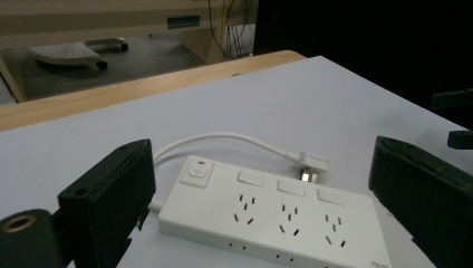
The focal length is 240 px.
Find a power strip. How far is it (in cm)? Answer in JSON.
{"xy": [278, 219], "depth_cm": 23.3}
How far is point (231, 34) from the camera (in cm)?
169.0
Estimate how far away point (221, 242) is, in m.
0.222
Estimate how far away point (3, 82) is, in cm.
109.1
